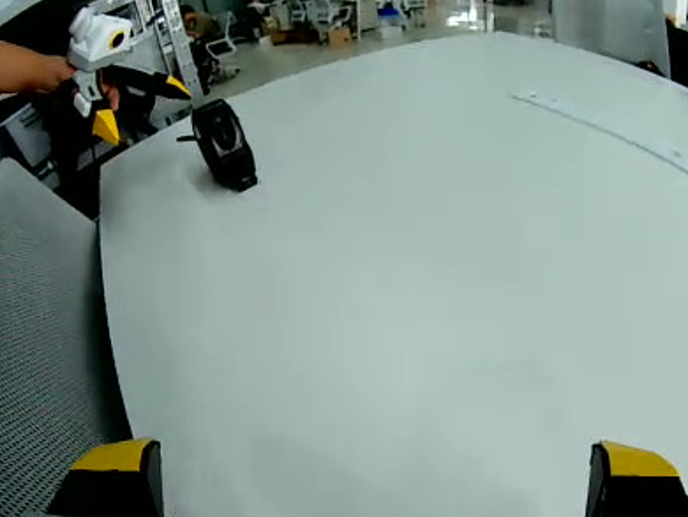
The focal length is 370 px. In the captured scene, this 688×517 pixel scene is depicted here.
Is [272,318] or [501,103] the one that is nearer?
[272,318]

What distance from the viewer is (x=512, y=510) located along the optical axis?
0.426ft

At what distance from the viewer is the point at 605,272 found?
8.38 inches

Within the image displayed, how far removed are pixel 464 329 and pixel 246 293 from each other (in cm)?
15.2

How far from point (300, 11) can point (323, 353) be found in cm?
472.1

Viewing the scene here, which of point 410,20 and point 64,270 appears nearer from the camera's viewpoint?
point 64,270

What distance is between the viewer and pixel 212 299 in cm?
26.5

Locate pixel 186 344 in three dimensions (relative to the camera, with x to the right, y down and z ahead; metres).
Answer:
(-0.110, 0.059, 0.238)

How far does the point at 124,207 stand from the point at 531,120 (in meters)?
0.511

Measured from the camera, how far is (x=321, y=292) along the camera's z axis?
0.251 m

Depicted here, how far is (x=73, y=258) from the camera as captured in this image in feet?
1.090

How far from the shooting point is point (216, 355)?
0.746 ft

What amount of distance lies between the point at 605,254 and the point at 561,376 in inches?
4.40

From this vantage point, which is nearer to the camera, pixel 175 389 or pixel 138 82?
pixel 175 389

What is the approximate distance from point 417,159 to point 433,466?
0.917 ft

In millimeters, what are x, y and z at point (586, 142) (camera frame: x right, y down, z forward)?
(267, -132, 338)

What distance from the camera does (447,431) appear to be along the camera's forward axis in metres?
0.167

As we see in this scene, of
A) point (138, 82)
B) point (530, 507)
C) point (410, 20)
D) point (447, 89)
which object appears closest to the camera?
point (530, 507)

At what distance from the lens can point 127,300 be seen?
282mm

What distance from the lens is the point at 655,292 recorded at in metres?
0.190

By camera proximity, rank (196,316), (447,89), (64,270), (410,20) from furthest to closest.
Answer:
(410,20), (447,89), (64,270), (196,316)

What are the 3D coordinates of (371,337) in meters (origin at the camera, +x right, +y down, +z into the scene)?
(0.016, 0.047, 0.217)

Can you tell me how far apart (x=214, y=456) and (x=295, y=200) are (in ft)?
0.750
